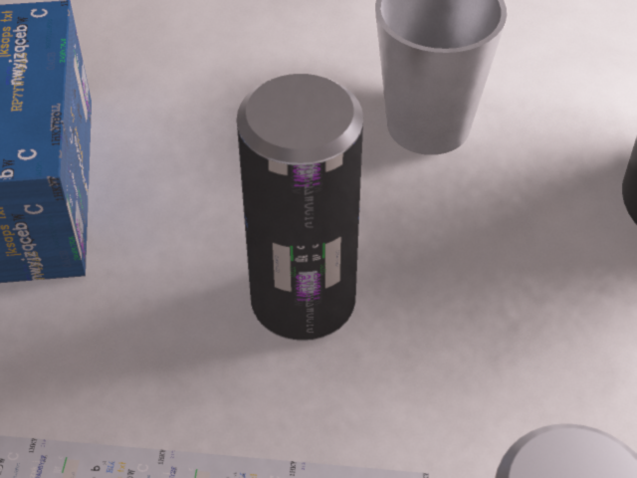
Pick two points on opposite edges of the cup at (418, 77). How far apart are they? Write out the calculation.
Real span ≈ 5.6 cm
Opposite edges: (382, 77), (487, 77)
Apparent span = 487 − 382 = 105 px
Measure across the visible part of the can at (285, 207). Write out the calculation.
Real span ≈ 5.1 cm
Opposite edges: (243, 207), (358, 207)
Apparent span = 358 − 243 = 115 px
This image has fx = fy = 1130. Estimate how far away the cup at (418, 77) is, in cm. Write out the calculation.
Distance from the camera = focal length × real span / apparent span = 1130 × 5.6 / 105 = 60.3 cm
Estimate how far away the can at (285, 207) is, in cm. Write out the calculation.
Distance from the camera = focal length × real span / apparent span = 1130 × 5.1 / 115 = 50.1 cm
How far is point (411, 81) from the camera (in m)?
0.59
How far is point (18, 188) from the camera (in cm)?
52.6
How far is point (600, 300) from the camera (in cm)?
57.2
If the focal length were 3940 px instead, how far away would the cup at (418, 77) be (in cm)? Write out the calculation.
Distance from the camera = focal length × real span / apparent span = 3940 × 5.6 / 105 = 210.1 cm
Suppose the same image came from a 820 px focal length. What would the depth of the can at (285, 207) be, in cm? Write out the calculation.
Distance from the camera = focal length × real span / apparent span = 820 × 5.1 / 115 = 36.4 cm
